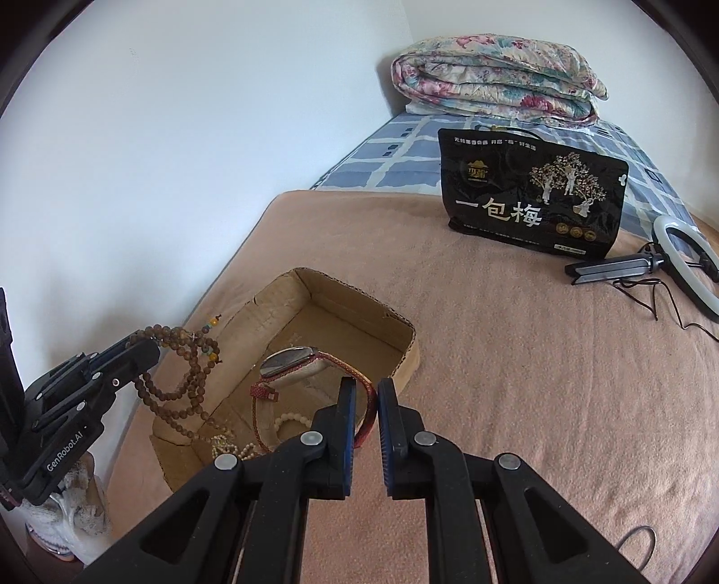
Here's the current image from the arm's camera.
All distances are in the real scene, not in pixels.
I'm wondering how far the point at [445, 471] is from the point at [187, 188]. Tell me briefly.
approx 0.48 m
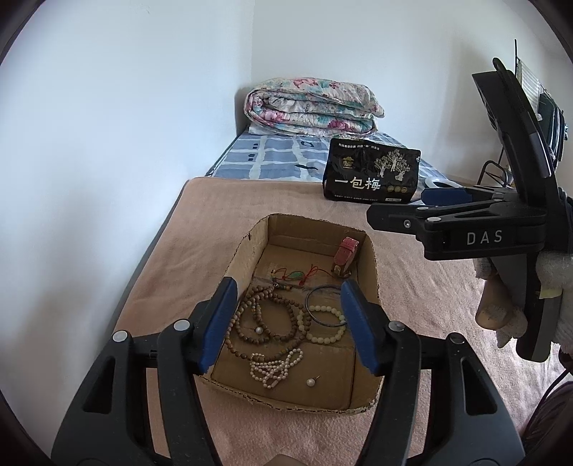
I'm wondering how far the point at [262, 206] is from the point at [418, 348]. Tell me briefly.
approx 0.44 m
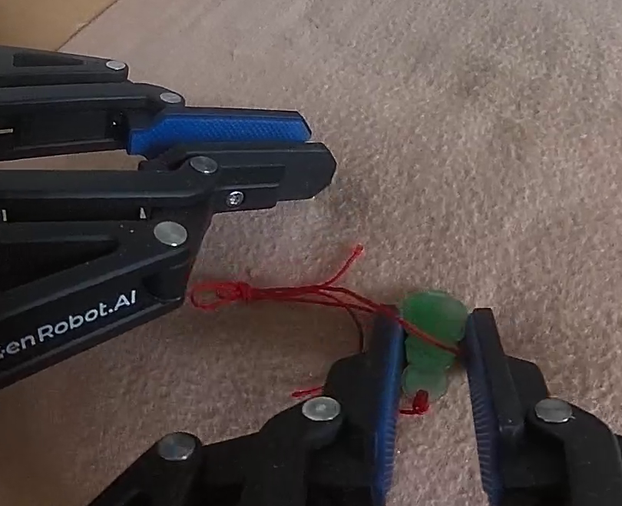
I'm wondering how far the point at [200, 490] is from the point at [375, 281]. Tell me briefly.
approx 0.08 m
